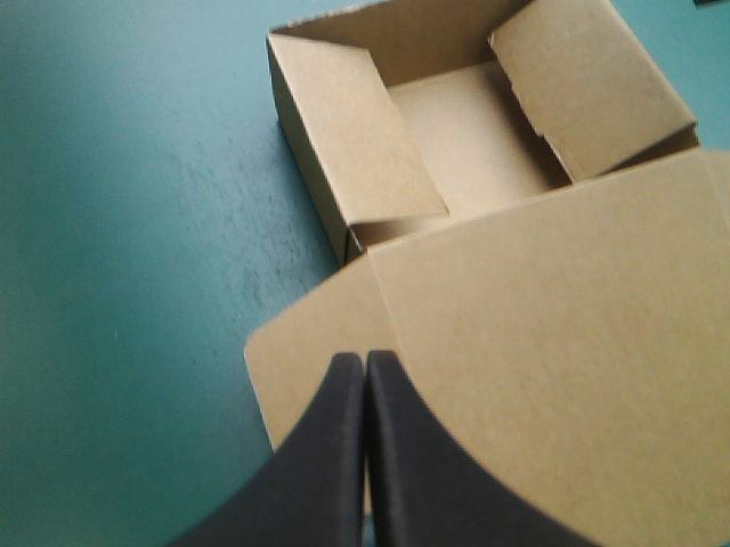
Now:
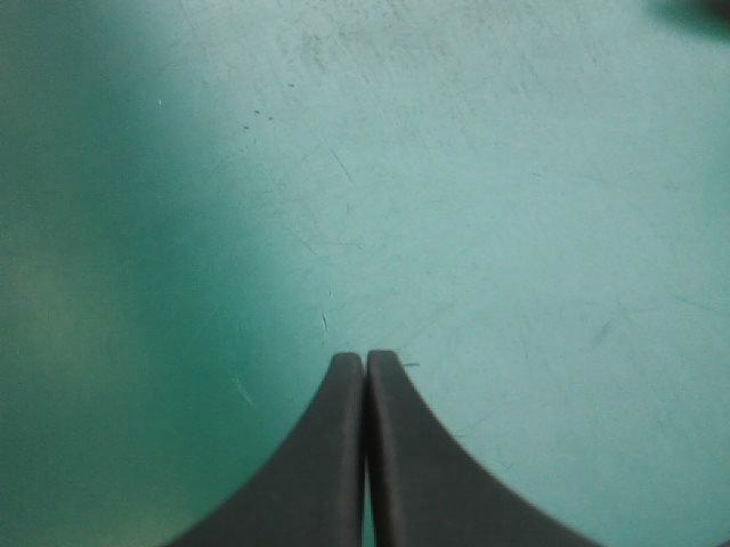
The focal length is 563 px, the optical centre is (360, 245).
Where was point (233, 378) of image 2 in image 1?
out of view
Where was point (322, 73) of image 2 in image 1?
[259, 309]
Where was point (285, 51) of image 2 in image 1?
[229, 287]
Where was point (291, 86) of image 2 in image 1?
[233, 321]
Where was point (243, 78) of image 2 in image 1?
[192, 312]
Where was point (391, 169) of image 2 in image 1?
hidden
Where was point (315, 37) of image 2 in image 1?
[254, 272]
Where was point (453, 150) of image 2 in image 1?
hidden
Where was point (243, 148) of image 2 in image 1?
[191, 384]
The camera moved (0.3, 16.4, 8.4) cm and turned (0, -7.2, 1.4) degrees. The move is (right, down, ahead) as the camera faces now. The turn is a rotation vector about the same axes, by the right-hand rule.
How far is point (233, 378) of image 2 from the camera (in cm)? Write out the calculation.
Match in image 1: out of view, so can't triangulate
Estimated depth ≈ 28.4 cm
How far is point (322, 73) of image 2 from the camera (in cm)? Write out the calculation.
Match in image 1: (259, 309)
Lens distortion: small
Without the rotation = (259, 309) rotated by (0, 7.2, -1.4) degrees = (332, 310)
Disparity in y = 310 − 73 = 237 px
Pixels from centre = 310 − 245 = 65 px
Depth = (focal length × move down − pixels from centre × move ahead) ÷ disparity = (563 × 16.4 − 65 × 8.4) ÷ 237 = (9233.2 − 546) ÷ 237 = 8687.2 ÷ 237 = 36.7 cm
